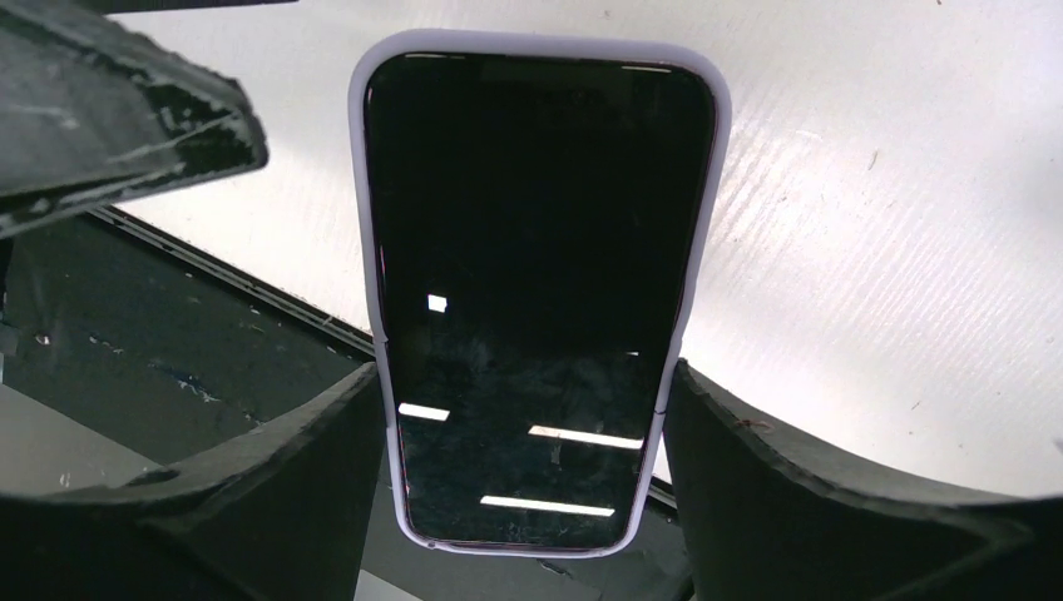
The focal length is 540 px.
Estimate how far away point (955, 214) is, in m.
0.211
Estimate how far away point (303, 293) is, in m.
0.271
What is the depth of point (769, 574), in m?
0.081
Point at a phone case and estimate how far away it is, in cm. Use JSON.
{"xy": [423, 40], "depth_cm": 10.7}
